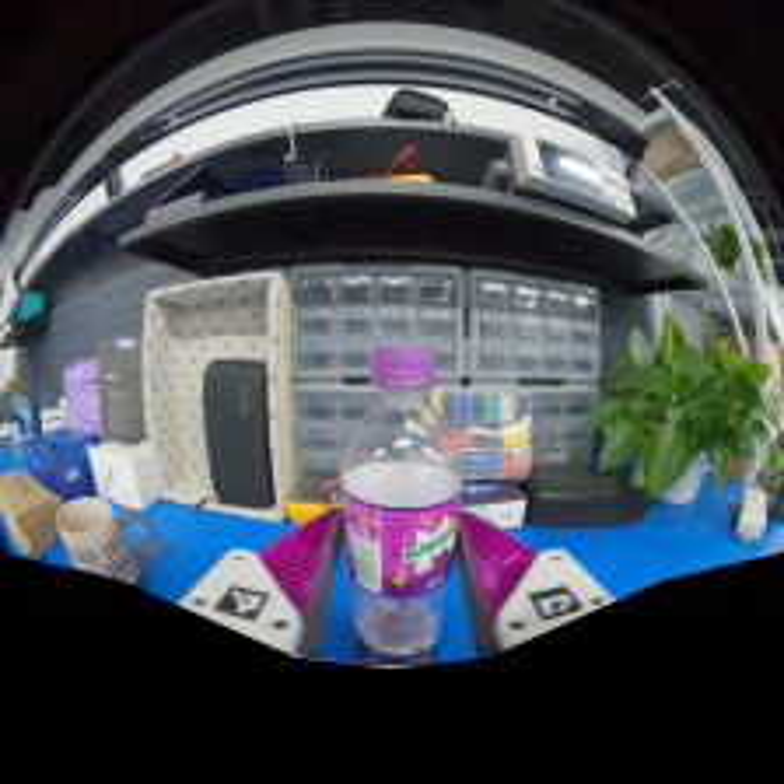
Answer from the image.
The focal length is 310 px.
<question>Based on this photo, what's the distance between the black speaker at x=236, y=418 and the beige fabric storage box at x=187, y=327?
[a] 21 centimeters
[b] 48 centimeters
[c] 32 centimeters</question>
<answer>a</answer>
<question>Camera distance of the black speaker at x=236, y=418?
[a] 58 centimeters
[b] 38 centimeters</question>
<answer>b</answer>
